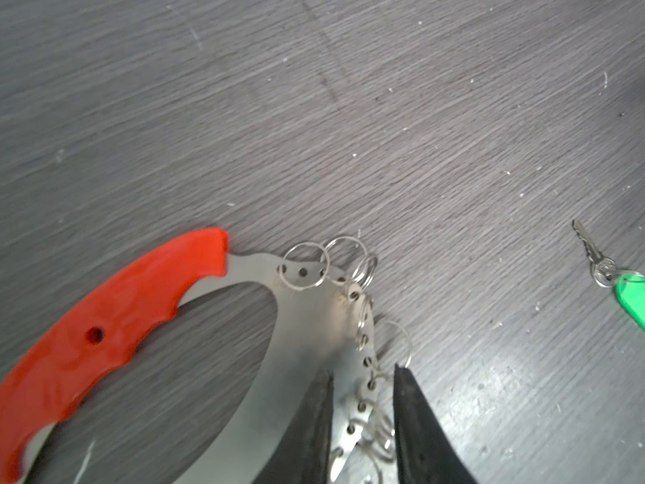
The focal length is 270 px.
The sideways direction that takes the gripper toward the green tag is right.
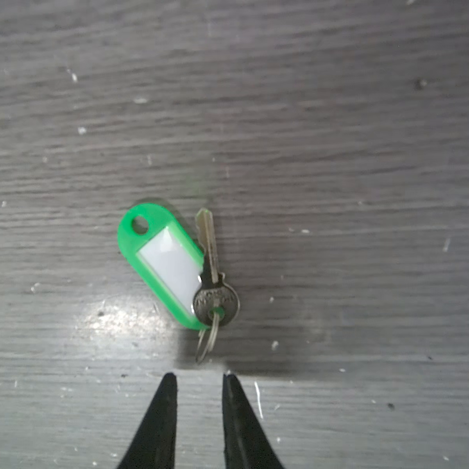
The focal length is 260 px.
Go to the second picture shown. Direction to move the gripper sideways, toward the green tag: left.
